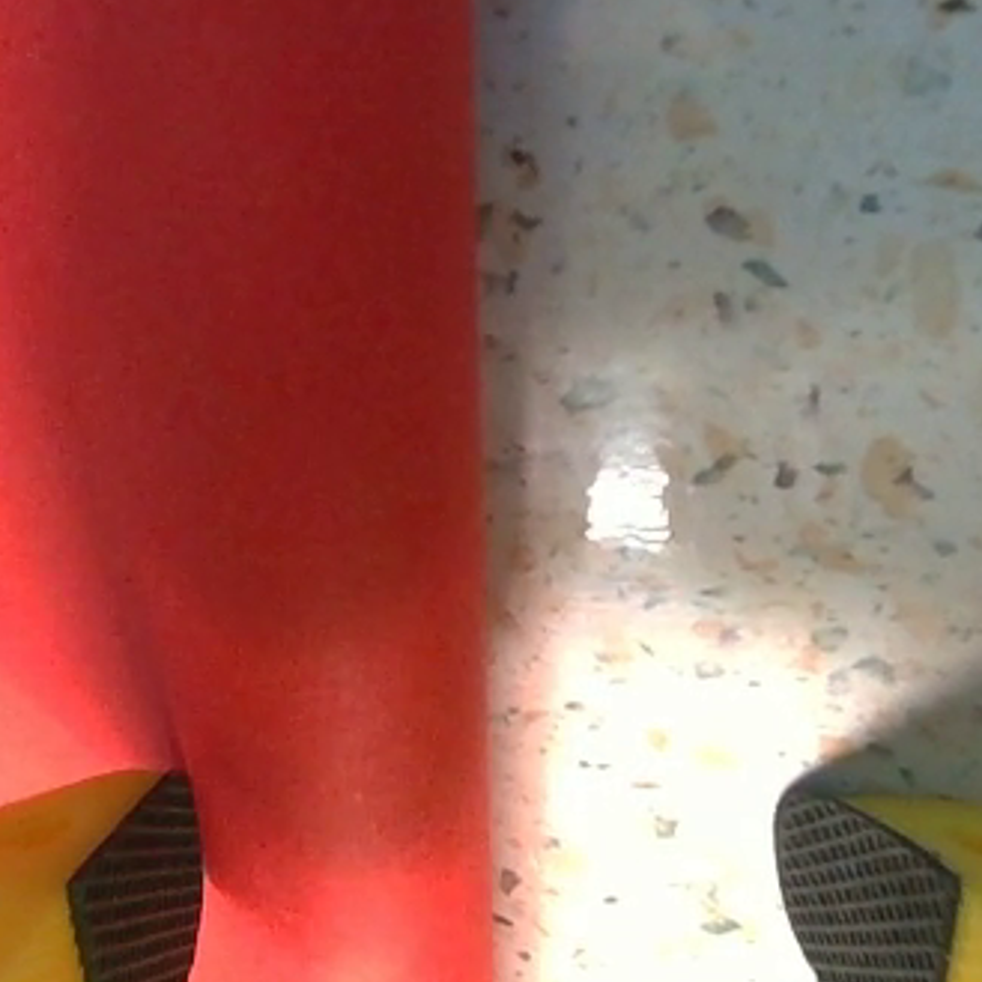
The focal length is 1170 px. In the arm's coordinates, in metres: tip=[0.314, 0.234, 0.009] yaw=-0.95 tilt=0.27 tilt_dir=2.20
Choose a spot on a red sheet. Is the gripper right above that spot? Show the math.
Red sheet: pixel (4, 70)
Where the gripper would land: (525, 795)
Gap right in the picture ≈ -0.035 m
Gap up in the picture ≈ 0.057 m
Picture right, in the arm's axes = (cos(yaw), sin(yaw)) = (cos(-0.95), sin(-0.95)) = (0.582, -0.813)
Picture up, in the arm's axes = (-sin(yaw), cos(yaw)) = (0.813, 0.582)
Move = gap right × picture right + gap up × picture up = -0.035 × (0.582, -0.813) + 0.057 × (0.813, 0.582) = (0.026, 0.062) m
Goal = tip + move = (0.314, 0.234) + (0.026, 0.062) = (0.340, 0.296) m
Length of the move = √(0.026² + 0.062²) = 0.067 m
Lined up (within 0.02 m)? 0.067 ≥ 0.02, so no
